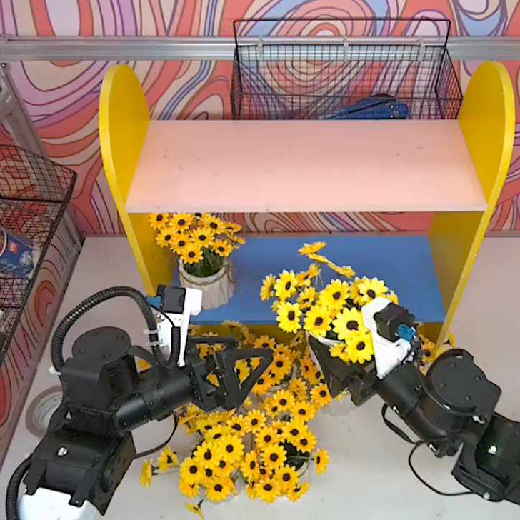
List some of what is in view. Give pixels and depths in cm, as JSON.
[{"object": "blue object in back basket", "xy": [383, 107], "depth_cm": 89.8}]
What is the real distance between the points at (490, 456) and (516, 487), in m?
0.039
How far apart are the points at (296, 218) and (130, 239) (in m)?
0.544
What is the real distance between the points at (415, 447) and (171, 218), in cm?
49.0
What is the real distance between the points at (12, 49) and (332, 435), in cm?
86.6
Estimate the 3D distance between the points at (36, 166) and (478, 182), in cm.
69.9
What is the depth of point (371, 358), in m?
0.598
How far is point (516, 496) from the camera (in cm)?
53.8
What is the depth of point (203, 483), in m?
0.741
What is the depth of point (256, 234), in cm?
126.9
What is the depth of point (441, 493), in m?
0.566
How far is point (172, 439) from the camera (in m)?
0.603
